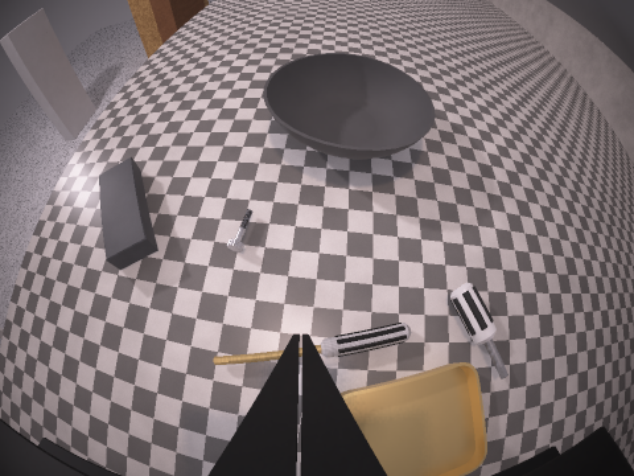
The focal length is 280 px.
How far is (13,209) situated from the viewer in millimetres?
1222

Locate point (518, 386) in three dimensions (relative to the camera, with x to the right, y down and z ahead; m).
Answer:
(0.164, 0.118, 0.159)

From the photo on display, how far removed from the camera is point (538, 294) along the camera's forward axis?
19.4 cm

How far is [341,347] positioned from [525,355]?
0.529ft

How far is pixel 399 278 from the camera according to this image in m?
0.197

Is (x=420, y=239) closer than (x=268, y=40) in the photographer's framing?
Yes

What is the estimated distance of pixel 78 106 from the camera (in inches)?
57.43

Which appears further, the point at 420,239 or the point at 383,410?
the point at 420,239

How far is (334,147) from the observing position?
7.56 inches

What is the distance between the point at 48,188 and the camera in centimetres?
131.3

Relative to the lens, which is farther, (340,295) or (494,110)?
(494,110)

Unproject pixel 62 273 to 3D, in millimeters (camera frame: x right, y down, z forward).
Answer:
(-237, 33, 180)

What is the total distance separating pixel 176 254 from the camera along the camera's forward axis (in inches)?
7.73

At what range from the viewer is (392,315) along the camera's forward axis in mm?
185

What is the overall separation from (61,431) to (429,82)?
566mm

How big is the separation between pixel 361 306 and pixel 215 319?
0.101 meters

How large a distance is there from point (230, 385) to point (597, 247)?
0.424 metres
